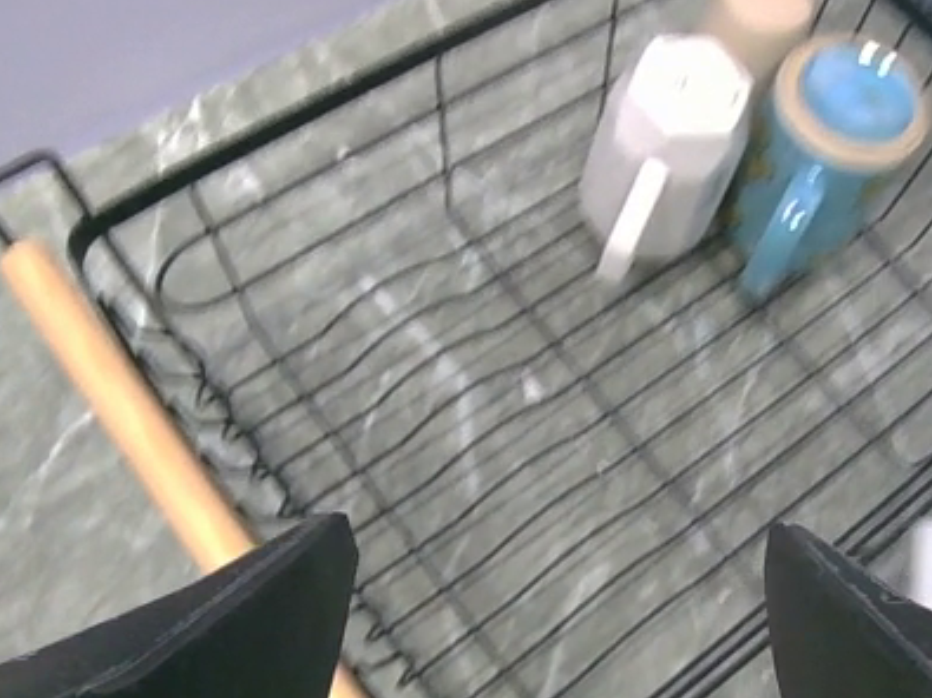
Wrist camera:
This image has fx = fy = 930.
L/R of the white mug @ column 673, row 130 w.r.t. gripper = Right
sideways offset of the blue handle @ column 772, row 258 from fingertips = 10 centimetres to the right
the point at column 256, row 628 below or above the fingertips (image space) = Below
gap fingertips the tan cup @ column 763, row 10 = 44 centimetres
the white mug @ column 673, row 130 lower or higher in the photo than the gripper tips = Higher
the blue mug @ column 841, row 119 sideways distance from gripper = 13 centimetres to the right
